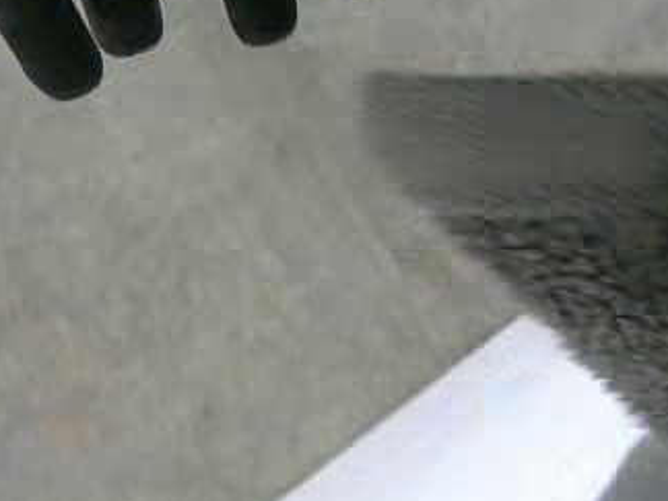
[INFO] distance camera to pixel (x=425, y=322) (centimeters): 76.2
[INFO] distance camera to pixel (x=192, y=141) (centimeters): 71.8
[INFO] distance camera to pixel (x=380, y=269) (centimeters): 75.4
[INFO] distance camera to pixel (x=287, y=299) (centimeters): 73.2
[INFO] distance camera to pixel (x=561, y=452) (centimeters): 50.5
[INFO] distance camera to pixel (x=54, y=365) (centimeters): 68.1
